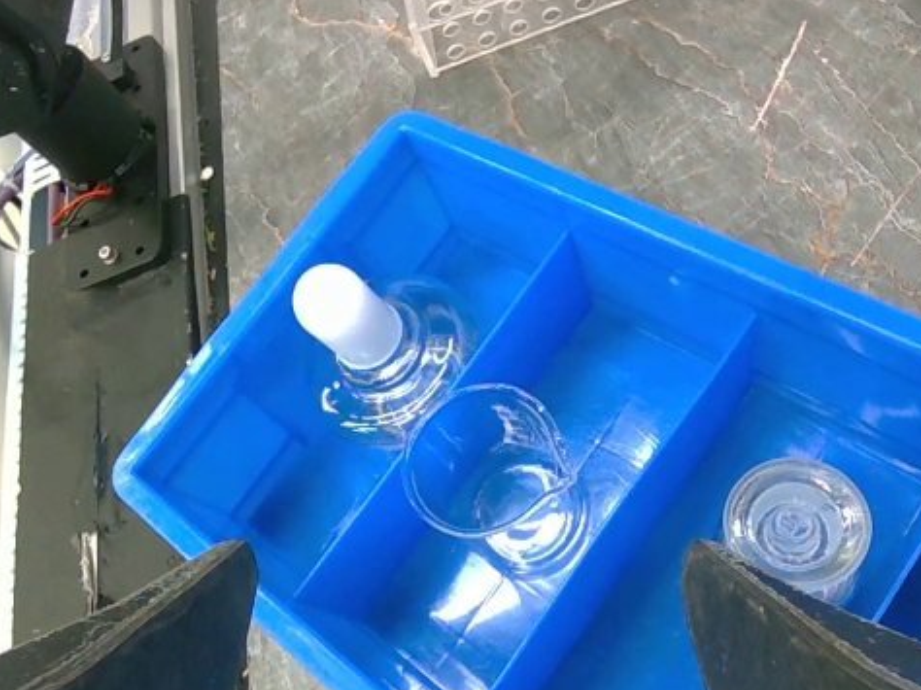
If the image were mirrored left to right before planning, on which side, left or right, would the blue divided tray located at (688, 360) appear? left
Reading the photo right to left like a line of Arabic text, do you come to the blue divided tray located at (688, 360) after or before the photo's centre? before
